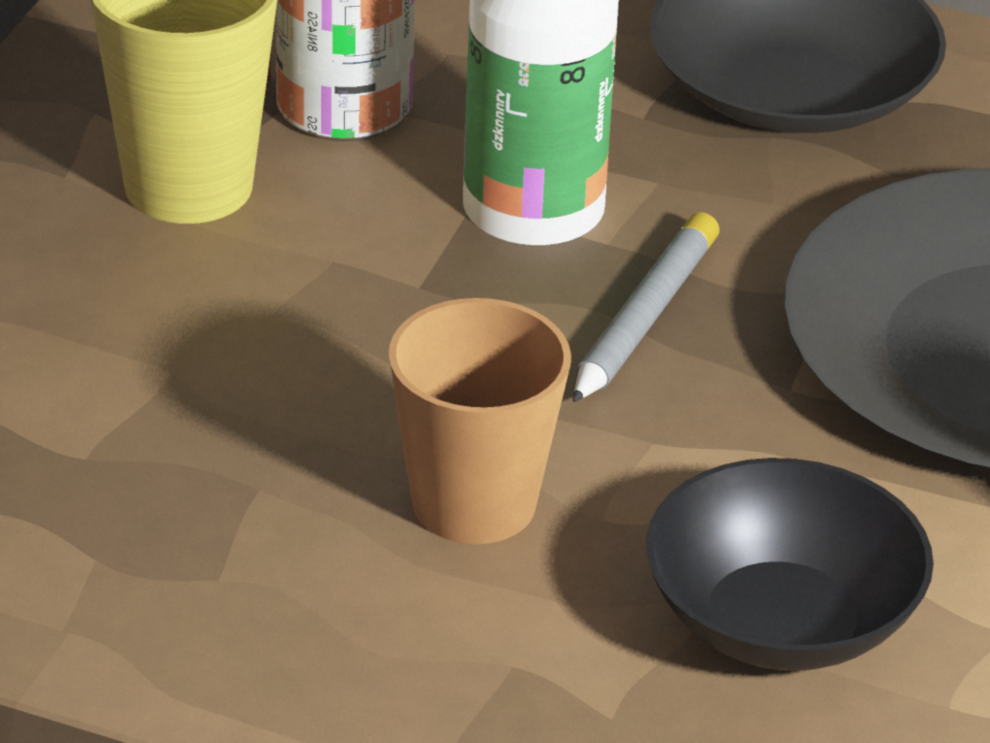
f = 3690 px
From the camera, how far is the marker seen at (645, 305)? The marker seen at (645, 305) appears at a camera distance of 5.4 feet.
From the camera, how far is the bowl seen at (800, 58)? The bowl seen at (800, 58) appears at a camera distance of 6.0 feet.
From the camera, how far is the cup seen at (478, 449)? The cup seen at (478, 449) appears at a camera distance of 4.9 feet.
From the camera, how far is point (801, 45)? Point (801, 45) appears at a camera distance of 6.0 feet.
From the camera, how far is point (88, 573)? Point (88, 573) appears at a camera distance of 5.0 feet.
